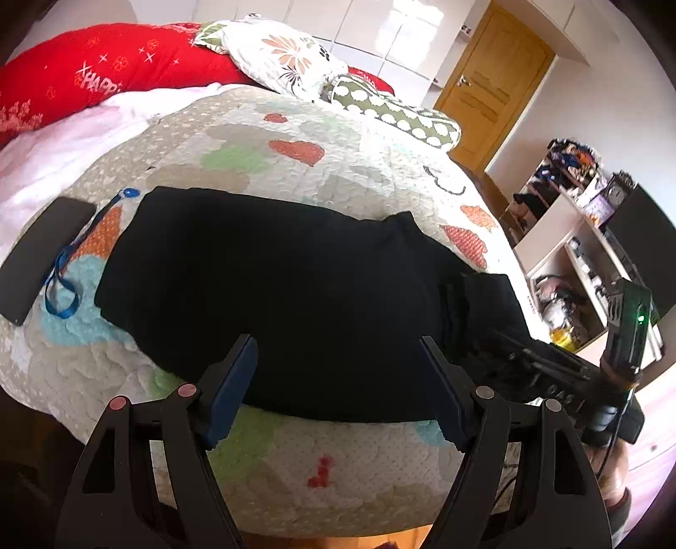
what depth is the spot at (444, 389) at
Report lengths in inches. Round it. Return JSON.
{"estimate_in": 3}
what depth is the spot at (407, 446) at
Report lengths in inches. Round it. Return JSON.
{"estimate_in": 6}
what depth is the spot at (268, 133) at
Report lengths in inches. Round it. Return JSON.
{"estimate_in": 16}
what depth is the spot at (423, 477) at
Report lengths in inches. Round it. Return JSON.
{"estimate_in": 6}
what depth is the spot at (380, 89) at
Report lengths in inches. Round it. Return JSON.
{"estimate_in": 41}
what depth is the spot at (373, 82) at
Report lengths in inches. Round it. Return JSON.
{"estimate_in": 40}
